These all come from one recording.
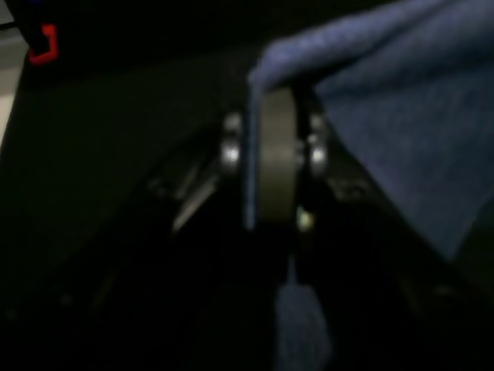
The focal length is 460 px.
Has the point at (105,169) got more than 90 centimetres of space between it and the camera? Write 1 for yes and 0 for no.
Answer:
0
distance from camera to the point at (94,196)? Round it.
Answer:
39 centimetres
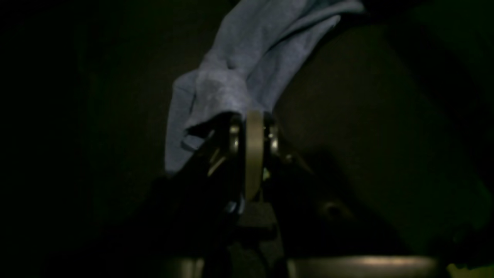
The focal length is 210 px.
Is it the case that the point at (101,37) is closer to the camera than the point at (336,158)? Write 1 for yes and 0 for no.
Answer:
0
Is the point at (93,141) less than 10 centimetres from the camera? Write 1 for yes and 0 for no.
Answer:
0
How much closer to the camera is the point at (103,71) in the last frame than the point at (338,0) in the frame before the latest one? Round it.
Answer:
12 centimetres
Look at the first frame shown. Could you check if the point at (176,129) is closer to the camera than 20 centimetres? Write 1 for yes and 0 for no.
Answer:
0
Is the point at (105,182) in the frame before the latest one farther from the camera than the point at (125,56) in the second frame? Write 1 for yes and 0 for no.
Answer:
1
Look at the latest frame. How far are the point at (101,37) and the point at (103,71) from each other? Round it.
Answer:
7 centimetres
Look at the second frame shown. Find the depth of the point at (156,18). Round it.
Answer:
34 centimetres
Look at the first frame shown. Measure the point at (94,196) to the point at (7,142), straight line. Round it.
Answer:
14 centimetres
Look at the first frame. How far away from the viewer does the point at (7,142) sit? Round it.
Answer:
46 centimetres
